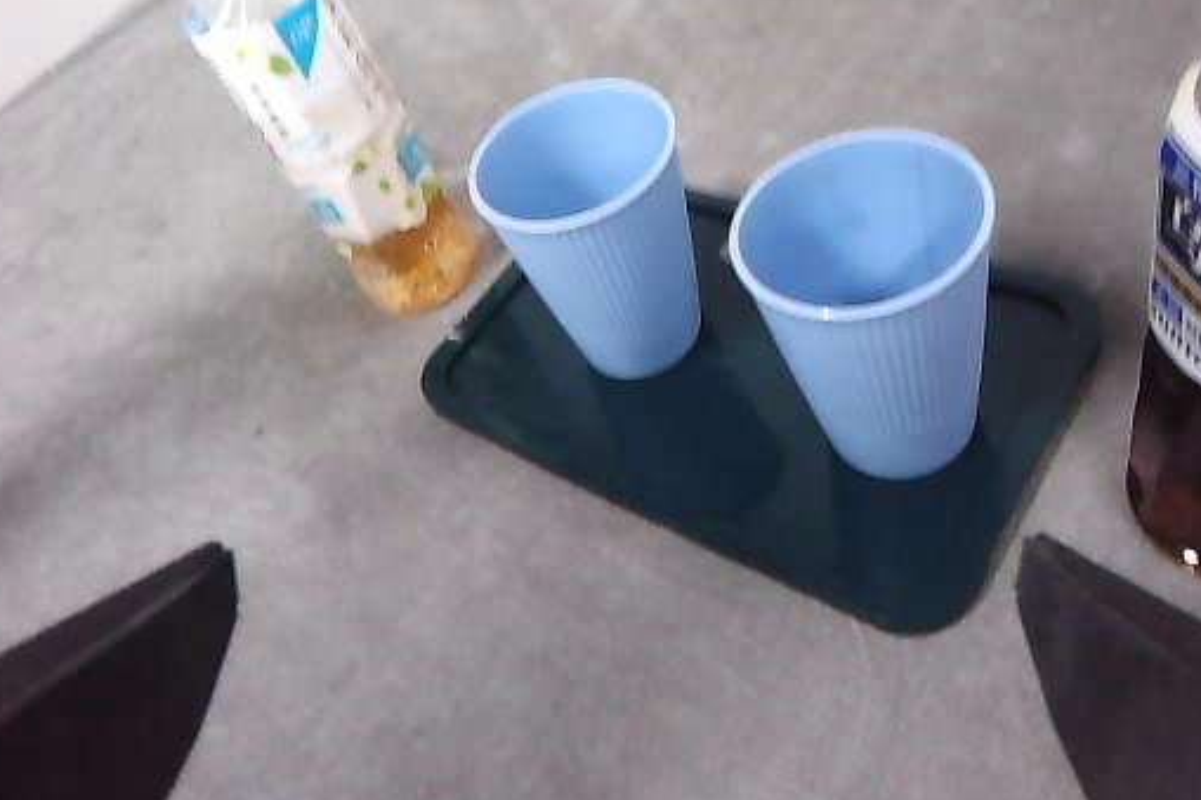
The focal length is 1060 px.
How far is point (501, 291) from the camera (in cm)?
52.7
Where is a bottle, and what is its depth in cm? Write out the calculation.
Location: (267, 20)
Opposite edges: (265, 140), (376, 64)
Apparent size = √((376 − 265)² + (140 − 64)²) = 135 px
Physical size ≈ 5.8 cm
Depth = focal length × physical size ÷ apparent size = 1060 × 5.8 ÷ 135 = 45.5 cm
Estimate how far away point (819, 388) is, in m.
0.360
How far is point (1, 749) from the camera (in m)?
0.084
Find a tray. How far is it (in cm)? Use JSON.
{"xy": [709, 449], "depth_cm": 43.0}
